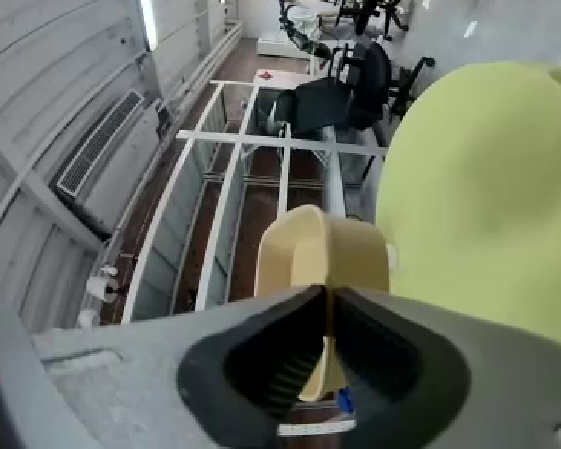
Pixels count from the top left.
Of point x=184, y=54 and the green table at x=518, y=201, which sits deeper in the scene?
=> Point x=184, y=54
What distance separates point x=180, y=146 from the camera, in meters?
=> About 2.95 m
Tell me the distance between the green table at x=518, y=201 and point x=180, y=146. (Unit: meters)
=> About 3.36 m
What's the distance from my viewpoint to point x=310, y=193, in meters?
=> About 2.57 m
